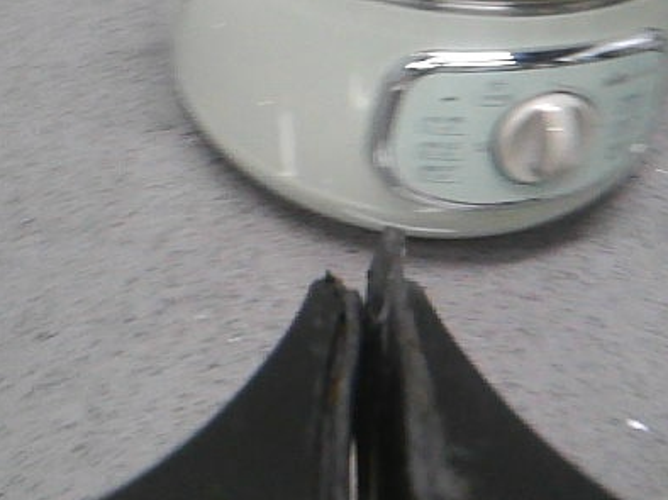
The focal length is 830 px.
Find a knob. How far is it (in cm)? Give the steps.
Position in the image: (539, 138)
Edge pixels: (498, 160), (593, 113)
Apparent size = √((593 − 498)² + (160 − 113)²) = 106 px
True size ≈ 4.0 cm
Depth = focal length × true size / apparent size = 830 × 4.0 / 106 = 31.3 cm
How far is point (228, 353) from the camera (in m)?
0.326
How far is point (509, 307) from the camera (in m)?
0.355
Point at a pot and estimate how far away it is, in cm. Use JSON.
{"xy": [375, 60], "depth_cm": 29.5}
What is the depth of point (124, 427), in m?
0.300
